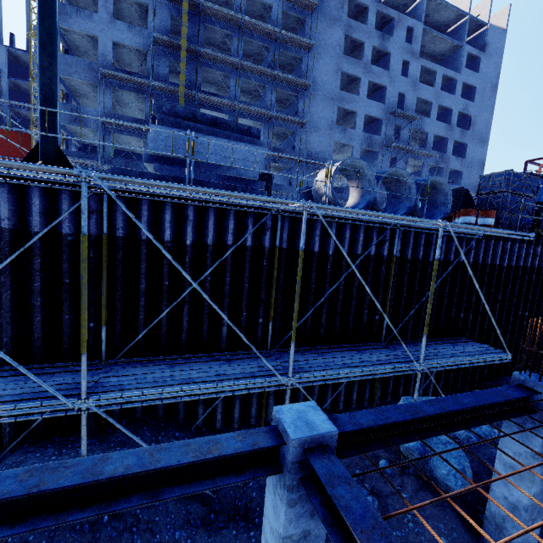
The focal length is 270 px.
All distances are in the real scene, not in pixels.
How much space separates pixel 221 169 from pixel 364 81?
33.9 m

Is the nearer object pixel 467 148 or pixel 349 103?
pixel 349 103

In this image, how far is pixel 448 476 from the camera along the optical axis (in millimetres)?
6242

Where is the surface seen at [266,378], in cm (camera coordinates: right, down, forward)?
(-10, 237, 600)

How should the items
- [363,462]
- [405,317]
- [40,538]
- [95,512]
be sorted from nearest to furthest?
[95,512] < [40,538] < [363,462] < [405,317]

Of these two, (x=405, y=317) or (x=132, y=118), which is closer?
(x=405, y=317)

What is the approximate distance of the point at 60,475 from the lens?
2518mm

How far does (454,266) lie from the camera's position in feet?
32.6

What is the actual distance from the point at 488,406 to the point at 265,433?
402 cm

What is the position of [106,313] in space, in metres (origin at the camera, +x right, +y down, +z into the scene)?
(-3.71, 0.94, 6.10)

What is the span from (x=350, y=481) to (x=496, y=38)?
6136cm

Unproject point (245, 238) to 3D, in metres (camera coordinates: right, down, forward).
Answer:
(-0.68, -0.85, 7.09)

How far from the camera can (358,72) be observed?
1310 inches

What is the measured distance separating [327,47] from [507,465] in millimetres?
39765

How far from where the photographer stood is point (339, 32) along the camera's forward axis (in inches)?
1252

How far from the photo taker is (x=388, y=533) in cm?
225

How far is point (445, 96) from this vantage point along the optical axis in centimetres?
3828

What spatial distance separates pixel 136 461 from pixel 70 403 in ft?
9.58

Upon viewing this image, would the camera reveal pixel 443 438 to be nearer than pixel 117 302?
No

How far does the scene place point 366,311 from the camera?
871 centimetres

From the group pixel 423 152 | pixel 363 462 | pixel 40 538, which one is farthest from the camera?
pixel 423 152

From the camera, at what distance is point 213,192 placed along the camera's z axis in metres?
5.08

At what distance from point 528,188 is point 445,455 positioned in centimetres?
1201
